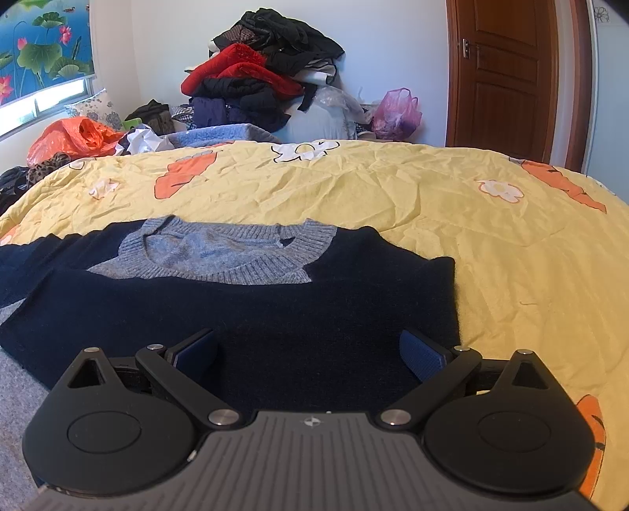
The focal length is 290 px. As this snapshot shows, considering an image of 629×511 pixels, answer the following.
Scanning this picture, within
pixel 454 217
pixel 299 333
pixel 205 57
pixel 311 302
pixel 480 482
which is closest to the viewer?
pixel 480 482

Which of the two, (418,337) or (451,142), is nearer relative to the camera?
(418,337)

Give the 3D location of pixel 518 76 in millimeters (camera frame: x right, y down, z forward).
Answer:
(1453, -1302, 1344)

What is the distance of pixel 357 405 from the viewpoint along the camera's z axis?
0.359 ft

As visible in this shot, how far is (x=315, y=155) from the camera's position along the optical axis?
40.7cm

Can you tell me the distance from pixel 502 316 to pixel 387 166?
254 mm

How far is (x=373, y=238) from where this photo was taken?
216 millimetres

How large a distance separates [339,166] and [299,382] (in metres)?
0.294

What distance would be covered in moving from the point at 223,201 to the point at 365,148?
23.3 centimetres

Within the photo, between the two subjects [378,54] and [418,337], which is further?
[378,54]

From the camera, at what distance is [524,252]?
7.71 inches

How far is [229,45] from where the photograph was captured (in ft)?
4.258

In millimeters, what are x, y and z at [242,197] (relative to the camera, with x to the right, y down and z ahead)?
(-76, -72, 315)

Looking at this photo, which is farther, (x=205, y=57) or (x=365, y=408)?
(x=205, y=57)

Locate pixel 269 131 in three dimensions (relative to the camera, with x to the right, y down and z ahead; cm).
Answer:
(-21.9, -70.4, 144.8)

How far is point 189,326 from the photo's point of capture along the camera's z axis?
0.475ft

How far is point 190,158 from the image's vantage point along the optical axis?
1.551ft

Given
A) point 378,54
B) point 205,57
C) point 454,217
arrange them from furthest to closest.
point 205,57, point 378,54, point 454,217

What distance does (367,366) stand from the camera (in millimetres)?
123

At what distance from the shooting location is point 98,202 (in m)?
0.356

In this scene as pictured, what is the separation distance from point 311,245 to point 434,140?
208.0 cm

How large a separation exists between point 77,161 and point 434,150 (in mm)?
766

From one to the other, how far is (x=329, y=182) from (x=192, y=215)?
15.3 cm
